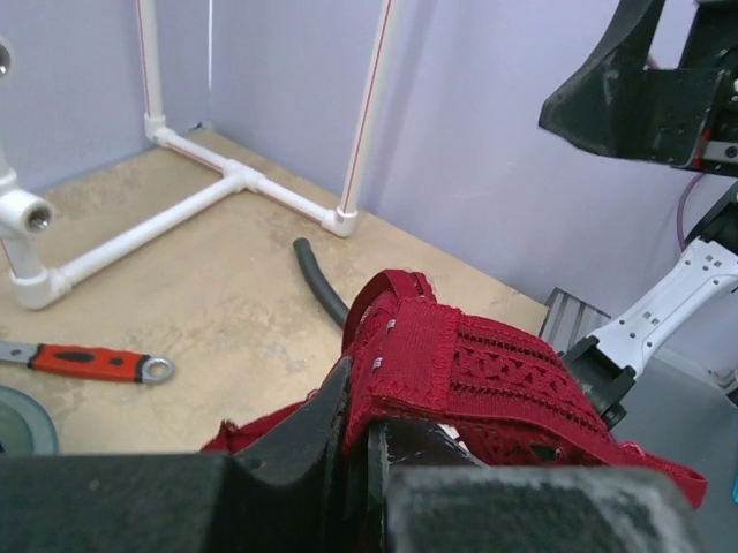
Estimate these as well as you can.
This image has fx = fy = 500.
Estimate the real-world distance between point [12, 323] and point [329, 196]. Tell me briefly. The distance separating point [12, 323] and point [329, 196] is roughly 49.4 centimeters.
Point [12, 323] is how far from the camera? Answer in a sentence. The estimated depth of point [12, 323] from the camera is 55.3 centimeters.
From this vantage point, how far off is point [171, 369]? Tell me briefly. The camera sees point [171, 369] at a depth of 54.5 centimeters.
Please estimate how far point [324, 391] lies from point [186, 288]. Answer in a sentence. The direct distance between point [324, 391] and point [186, 288] works out to 57.3 centimeters.
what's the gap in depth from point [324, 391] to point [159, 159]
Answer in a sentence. The distance from the camera to point [159, 159] minus the distance to point [324, 391] comes out to 72.5 centimeters.
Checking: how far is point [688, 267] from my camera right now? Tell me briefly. The camera is separated from point [688, 267] by 51.6 centimeters.
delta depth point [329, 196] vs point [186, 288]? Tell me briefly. Relative to point [186, 288], point [329, 196] is further back by 23.7 centimeters.
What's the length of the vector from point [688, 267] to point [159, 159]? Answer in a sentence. Point [159, 159] lies at a distance from point [688, 267] of about 78.7 centimeters.
